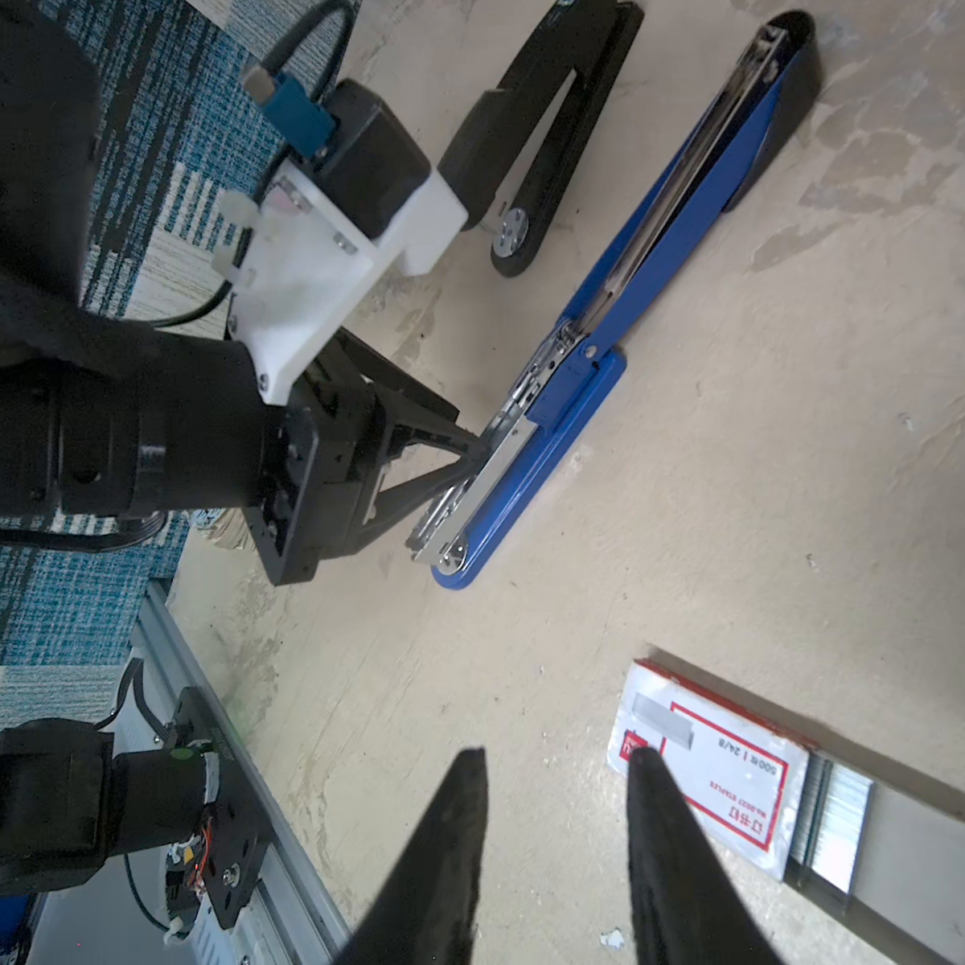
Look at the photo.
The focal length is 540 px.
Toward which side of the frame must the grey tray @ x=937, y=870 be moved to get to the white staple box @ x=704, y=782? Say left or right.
left
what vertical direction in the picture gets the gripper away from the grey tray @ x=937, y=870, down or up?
up
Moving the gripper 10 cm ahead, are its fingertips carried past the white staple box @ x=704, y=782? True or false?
true
